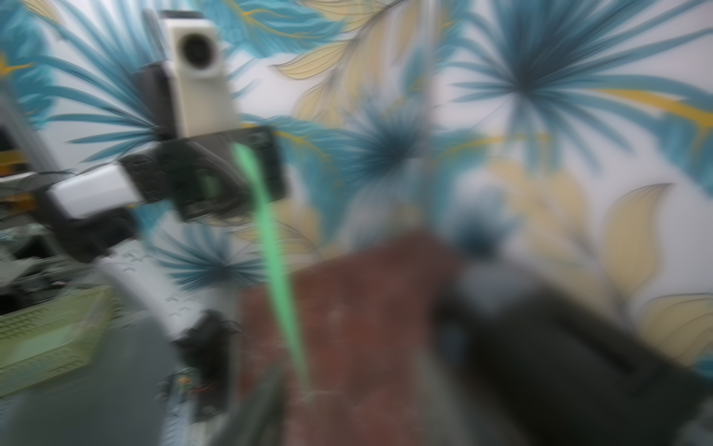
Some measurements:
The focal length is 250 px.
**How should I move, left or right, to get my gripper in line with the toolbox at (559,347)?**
Right

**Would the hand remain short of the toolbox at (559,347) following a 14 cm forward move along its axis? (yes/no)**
Yes

